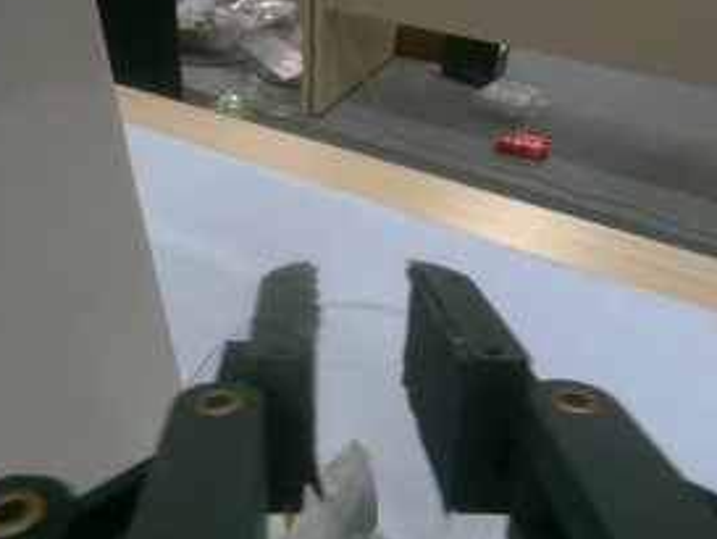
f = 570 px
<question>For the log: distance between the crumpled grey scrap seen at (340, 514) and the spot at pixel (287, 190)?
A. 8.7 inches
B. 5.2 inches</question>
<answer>A</answer>
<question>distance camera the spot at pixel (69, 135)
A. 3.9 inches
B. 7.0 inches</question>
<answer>A</answer>
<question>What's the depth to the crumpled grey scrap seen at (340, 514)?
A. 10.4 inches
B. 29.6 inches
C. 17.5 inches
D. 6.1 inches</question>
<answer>D</answer>
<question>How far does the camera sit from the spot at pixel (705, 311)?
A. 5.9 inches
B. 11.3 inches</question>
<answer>B</answer>
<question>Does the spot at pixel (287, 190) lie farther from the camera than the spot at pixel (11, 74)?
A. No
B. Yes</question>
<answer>B</answer>
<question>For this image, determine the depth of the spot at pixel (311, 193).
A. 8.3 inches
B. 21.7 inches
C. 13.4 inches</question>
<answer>C</answer>
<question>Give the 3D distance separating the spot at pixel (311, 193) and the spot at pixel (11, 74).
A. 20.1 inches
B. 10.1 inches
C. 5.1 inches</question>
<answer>B</answer>
